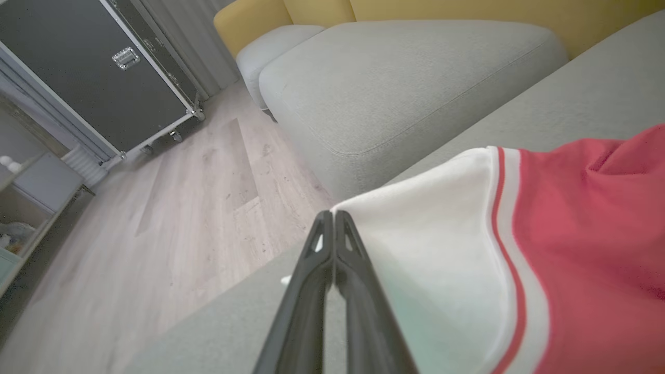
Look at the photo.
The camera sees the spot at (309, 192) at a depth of 100.4 centimetres.
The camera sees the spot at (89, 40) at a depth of 161.1 centimetres.
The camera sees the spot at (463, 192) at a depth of 13.7 centimetres.
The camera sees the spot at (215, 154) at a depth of 167.1 centimetres.
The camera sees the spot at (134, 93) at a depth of 186.5 centimetres.
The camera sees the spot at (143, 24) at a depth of 210.6 centimetres.
